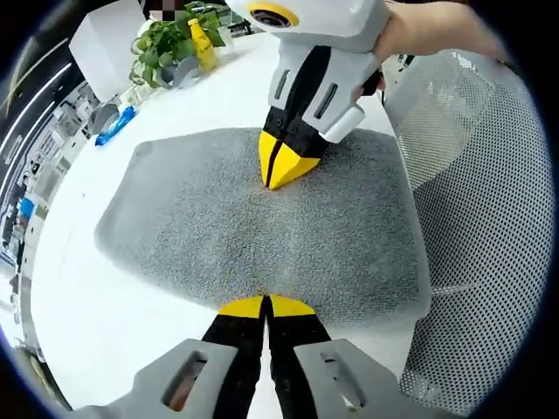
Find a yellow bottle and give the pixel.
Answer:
(203,44)

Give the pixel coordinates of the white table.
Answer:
[96, 305]

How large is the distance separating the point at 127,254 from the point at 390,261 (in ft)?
0.821

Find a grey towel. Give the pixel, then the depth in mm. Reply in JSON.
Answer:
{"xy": [244, 227], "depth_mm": 145}

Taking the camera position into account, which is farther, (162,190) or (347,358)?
(162,190)

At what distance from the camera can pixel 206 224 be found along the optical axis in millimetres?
151

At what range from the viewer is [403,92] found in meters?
0.180

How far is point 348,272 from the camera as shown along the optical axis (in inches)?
4.59

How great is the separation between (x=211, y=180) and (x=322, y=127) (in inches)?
4.63

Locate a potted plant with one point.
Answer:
(166,39)

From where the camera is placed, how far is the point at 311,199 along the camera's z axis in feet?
0.482

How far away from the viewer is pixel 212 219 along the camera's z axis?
153mm

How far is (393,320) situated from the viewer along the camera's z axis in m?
0.095

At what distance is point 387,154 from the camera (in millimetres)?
163

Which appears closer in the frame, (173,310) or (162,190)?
(173,310)

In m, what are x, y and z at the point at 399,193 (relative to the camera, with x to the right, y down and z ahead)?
(0.116, -0.017, 0.140)

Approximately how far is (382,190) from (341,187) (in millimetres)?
39

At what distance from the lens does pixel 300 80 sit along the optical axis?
4.32 inches

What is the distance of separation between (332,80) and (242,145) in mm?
122

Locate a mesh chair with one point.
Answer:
(489,218)

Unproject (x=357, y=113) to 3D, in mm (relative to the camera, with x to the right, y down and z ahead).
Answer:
(52, -60, 92)
